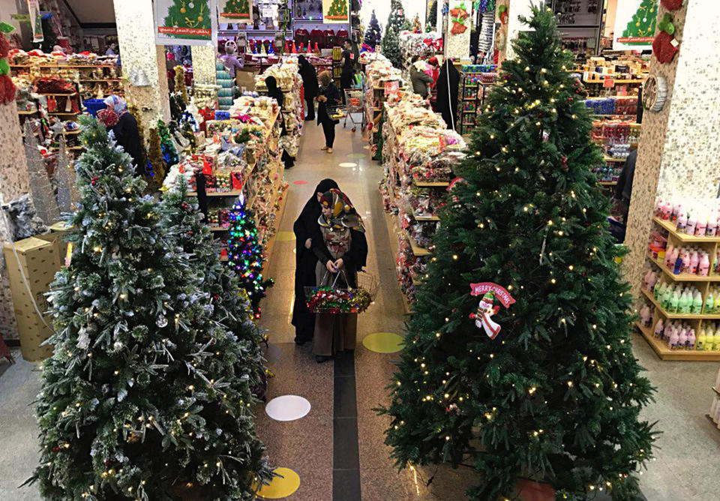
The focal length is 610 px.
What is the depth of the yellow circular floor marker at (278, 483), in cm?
388.5
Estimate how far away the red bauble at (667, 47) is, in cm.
518.8
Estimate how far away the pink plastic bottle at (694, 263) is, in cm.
516.4
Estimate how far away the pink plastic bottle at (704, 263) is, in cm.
516.8
